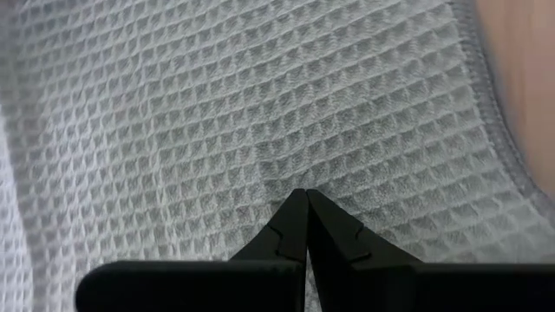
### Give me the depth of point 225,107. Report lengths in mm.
122

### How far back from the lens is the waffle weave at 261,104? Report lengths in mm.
118

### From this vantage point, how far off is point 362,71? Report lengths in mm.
112

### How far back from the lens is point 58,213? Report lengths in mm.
135

